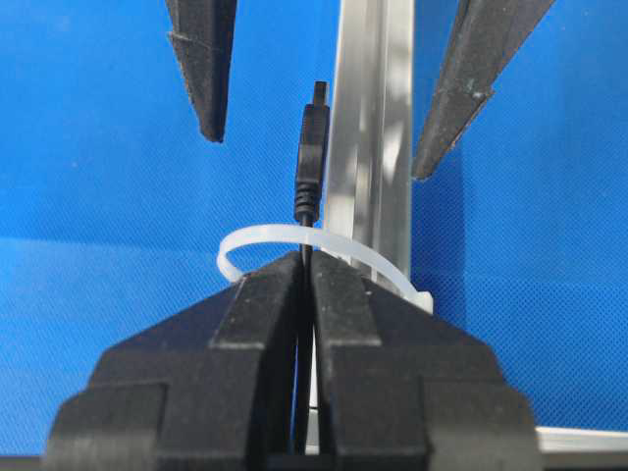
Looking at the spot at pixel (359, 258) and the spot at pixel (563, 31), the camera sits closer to the spot at pixel (359, 258).
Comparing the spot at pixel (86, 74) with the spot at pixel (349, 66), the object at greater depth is the spot at pixel (86, 74).
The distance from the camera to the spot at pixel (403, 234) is 20.4 cm.
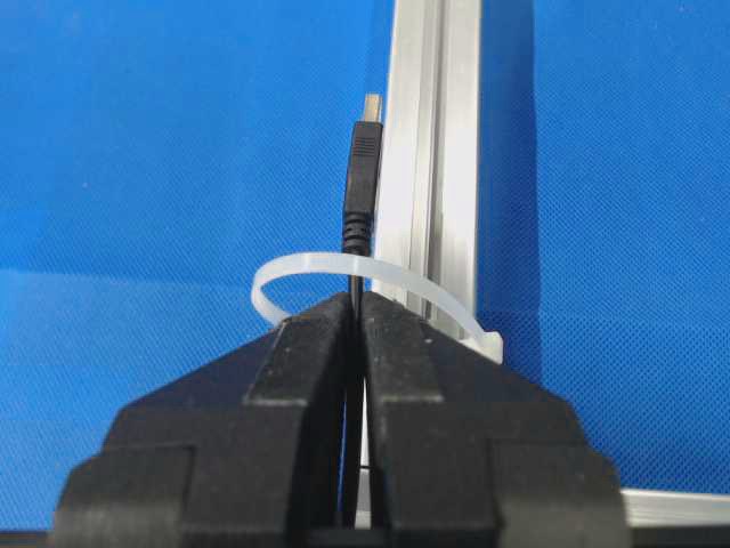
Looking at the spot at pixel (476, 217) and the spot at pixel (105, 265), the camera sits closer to the spot at pixel (476, 217).
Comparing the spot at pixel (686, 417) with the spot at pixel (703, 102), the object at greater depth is the spot at pixel (703, 102).
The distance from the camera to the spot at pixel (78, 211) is 25.7 cm.
